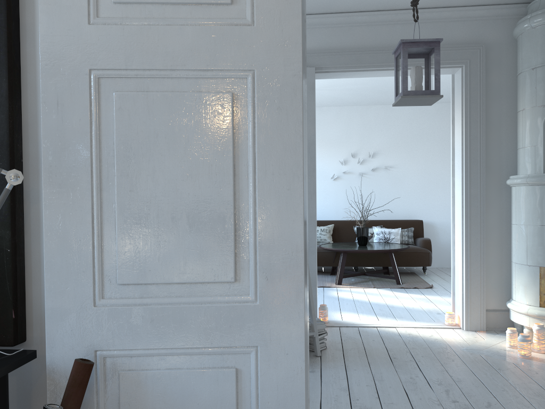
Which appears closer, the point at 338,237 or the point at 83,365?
the point at 83,365

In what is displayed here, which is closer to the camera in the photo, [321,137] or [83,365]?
[83,365]

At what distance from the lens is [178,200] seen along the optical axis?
3.98ft

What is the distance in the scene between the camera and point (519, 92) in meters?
3.87

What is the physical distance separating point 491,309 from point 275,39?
3771 mm

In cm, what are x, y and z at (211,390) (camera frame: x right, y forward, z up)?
(-16, 123, -46)

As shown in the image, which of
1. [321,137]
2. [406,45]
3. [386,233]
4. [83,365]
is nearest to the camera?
[83,365]

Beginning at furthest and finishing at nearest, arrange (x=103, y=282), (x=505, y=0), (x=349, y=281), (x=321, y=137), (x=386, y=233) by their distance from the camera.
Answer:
(x=321, y=137) → (x=386, y=233) → (x=349, y=281) → (x=505, y=0) → (x=103, y=282)

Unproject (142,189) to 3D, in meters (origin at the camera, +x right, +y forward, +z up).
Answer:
(-0.33, 1.21, 0.06)

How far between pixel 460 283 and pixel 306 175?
3.19 m

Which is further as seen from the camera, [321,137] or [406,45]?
[321,137]

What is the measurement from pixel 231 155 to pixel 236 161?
0.8 inches

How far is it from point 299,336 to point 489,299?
351 centimetres

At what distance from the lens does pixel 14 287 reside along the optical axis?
1347 millimetres

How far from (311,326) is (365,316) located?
52.8 inches

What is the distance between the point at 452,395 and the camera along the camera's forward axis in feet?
9.13

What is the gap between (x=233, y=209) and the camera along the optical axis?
122 cm

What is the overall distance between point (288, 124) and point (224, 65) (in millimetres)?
223

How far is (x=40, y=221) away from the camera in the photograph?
139 cm

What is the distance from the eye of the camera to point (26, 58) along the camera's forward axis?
1380mm

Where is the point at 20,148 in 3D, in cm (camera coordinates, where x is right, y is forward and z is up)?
(-74, 138, 19)

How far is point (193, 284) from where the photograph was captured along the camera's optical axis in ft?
4.03

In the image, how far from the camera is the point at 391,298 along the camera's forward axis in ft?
18.3
